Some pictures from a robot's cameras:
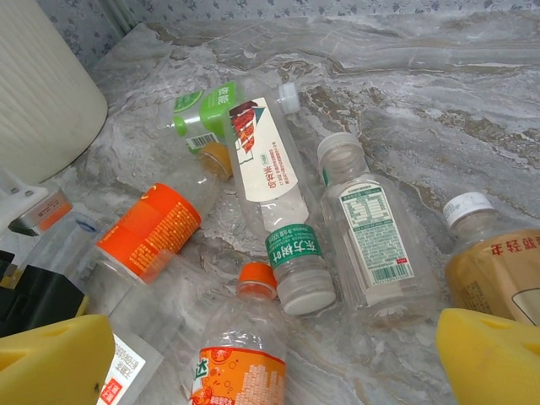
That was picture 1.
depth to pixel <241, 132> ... 11.8in
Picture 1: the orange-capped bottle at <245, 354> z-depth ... 8.0in
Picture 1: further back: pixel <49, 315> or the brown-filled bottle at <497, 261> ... pixel <49, 315>
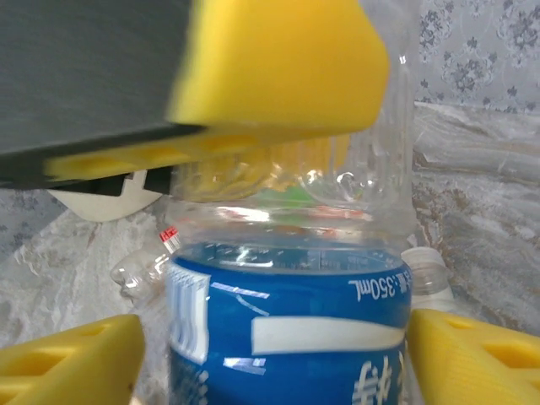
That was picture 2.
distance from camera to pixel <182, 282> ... 2.8in
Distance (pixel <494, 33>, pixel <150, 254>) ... 20.7in
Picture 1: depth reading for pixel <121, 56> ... 24.6in
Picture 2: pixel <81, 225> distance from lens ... 20.7in
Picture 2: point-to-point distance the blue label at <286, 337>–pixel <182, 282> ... 1.0in
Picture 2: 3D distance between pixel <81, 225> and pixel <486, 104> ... 25.4in
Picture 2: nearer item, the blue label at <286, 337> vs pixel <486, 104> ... the blue label at <286, 337>
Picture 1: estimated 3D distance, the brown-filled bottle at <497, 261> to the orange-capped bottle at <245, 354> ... 6.2in
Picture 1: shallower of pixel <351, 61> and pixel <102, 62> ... pixel <351, 61>
